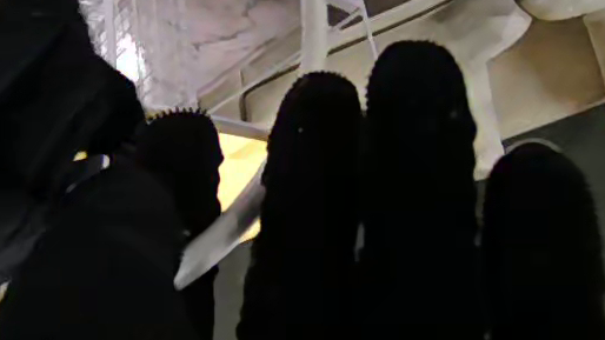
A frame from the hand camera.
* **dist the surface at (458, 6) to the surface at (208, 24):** 40.0 centimeters
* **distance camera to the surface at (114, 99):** 17.2 centimeters
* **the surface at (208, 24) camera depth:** 60.4 centimeters
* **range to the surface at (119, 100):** 17.5 centimeters
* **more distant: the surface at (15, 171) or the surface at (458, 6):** The surface at (458, 6)
